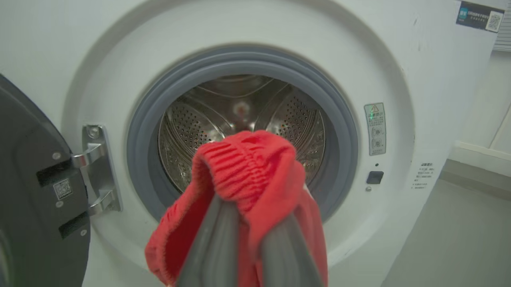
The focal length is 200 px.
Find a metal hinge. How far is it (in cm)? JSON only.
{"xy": [93, 162], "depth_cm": 27.0}
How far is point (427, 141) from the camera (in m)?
0.271
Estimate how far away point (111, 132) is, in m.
0.263
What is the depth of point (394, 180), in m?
0.308
